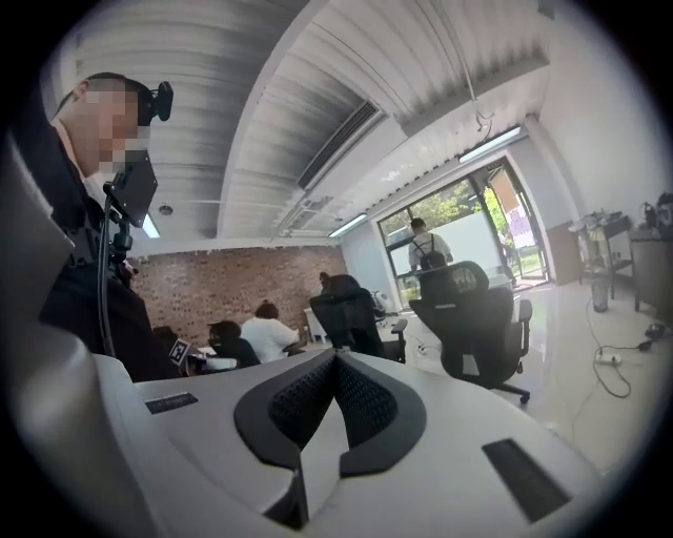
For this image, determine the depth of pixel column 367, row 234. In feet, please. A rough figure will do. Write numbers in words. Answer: nineteen feet
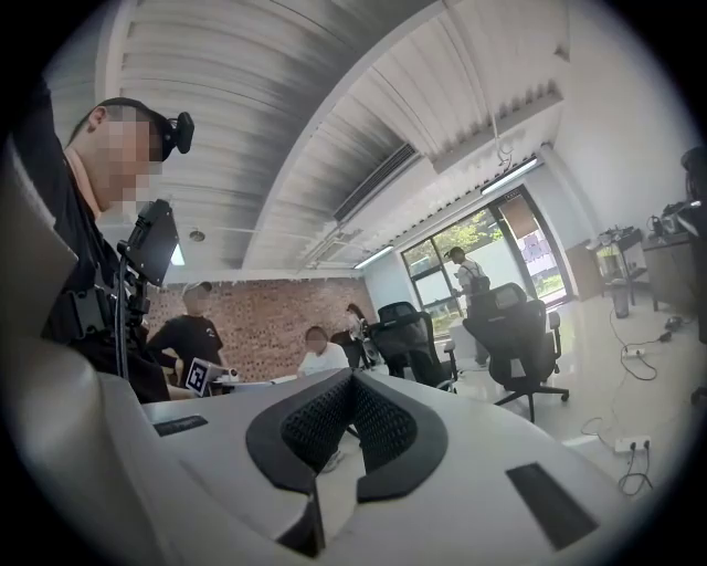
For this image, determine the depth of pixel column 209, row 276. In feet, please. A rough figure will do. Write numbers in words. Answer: eleven feet
